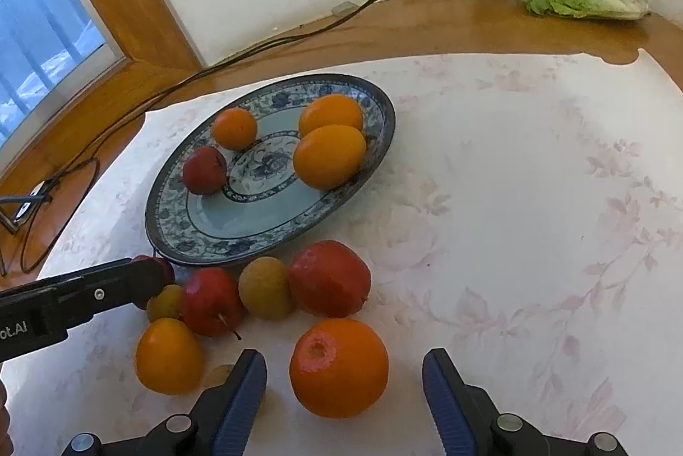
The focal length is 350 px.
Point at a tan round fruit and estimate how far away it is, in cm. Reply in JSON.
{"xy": [265, 288], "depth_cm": 14.3}
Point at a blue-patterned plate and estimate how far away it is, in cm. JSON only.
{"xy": [165, 232], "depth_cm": 19.8}
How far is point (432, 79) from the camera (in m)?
0.232
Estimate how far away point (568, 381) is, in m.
0.104
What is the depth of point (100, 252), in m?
0.241
